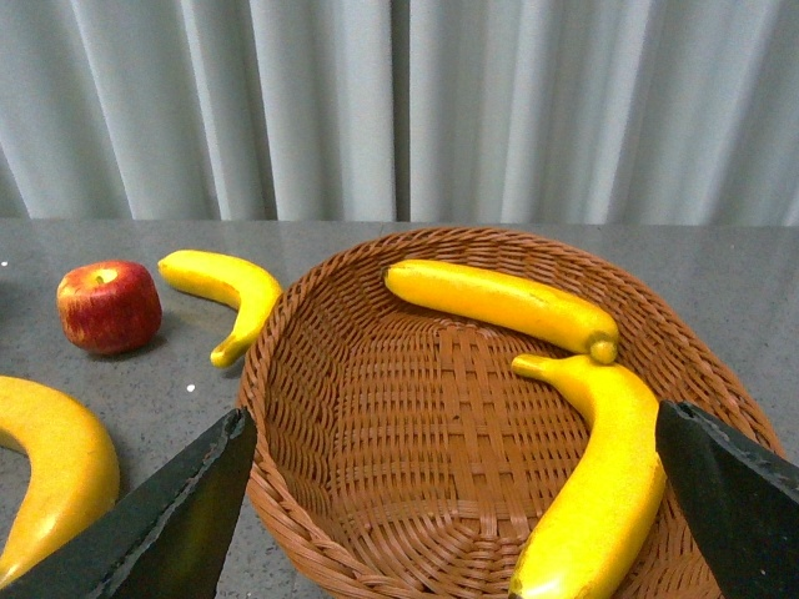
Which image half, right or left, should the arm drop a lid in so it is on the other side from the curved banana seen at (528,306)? Left
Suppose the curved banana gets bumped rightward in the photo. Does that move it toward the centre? No
